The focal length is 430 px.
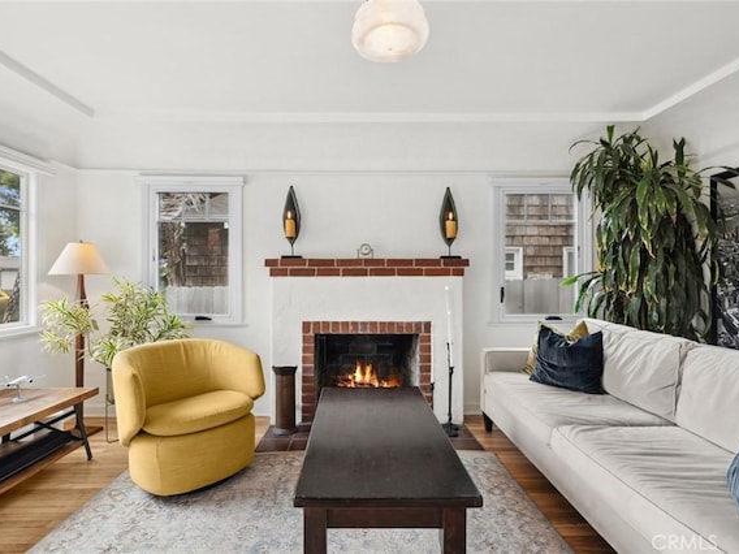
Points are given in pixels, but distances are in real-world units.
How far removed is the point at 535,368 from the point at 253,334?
7.86 ft

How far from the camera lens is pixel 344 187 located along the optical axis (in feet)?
12.6

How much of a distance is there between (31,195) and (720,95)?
16.7 ft

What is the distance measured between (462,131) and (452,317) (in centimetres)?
159

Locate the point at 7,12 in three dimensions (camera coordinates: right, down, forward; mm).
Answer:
(-1767, -1292, 2088)

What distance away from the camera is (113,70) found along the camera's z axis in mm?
2648

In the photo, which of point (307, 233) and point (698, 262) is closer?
point (698, 262)

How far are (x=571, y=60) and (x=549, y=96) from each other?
50 cm

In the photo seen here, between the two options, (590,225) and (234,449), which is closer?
(234,449)

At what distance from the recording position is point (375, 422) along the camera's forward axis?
2.20 m

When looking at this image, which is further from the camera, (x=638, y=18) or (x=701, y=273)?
(x=701, y=273)

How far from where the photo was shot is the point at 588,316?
11.6ft

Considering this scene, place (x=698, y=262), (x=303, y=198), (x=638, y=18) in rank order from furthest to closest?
(x=303, y=198) > (x=698, y=262) > (x=638, y=18)

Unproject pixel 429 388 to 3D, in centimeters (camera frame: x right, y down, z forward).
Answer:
(51, 94, 361)

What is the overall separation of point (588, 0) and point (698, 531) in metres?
2.18

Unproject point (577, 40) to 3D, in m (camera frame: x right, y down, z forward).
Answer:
(1.13, -1.29, 2.32)

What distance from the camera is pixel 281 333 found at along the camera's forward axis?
363 cm

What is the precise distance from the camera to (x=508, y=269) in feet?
12.9

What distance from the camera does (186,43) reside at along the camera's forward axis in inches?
92.3

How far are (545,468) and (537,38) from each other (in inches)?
91.3

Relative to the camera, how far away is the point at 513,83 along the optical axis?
2.83m

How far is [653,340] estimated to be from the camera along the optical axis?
2.56 metres

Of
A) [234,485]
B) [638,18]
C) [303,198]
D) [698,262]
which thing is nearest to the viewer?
[638,18]
